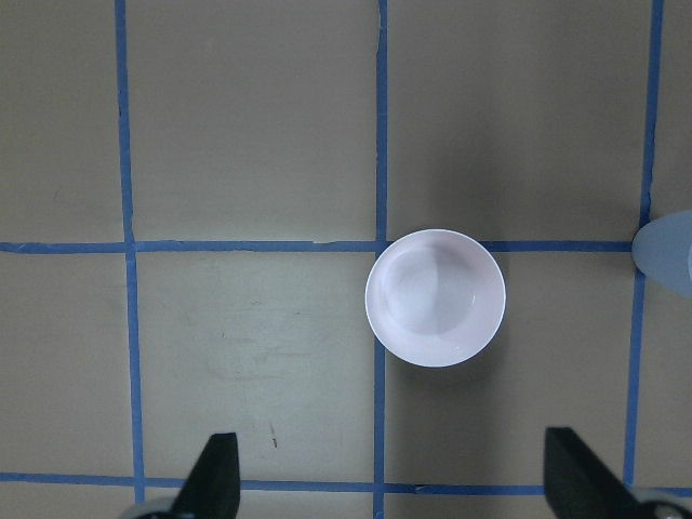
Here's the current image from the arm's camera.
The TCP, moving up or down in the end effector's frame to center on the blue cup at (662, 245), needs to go 4.3 cm up.
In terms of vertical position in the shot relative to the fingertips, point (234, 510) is further down.
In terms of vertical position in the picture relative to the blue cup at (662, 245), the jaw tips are further down.
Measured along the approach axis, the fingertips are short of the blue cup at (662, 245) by 24.6 cm.
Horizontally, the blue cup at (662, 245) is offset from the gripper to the right.
